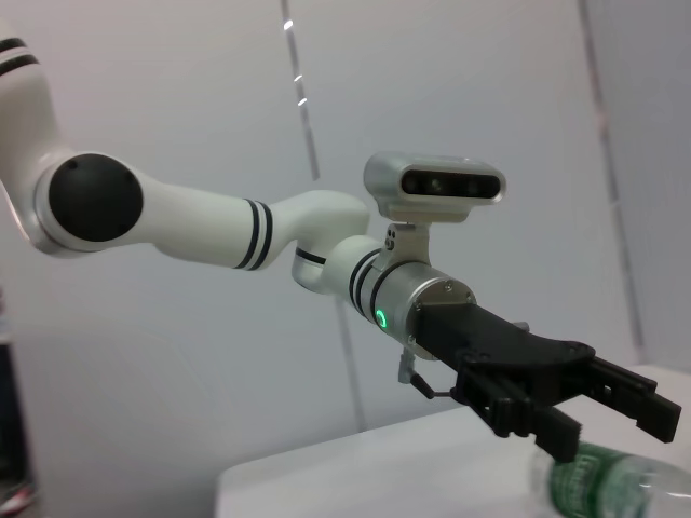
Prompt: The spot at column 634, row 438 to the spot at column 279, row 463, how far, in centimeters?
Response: Approximately 40.8 cm.

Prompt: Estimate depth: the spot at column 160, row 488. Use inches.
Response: 33.6 in or so.

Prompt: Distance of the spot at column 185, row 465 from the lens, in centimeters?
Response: I'd estimate 86.2 cm.

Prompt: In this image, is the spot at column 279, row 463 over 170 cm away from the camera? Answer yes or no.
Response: No

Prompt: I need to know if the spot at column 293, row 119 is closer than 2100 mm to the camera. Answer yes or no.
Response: Yes

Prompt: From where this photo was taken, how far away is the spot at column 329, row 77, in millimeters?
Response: The spot at column 329, row 77 sits about 886 mm away.

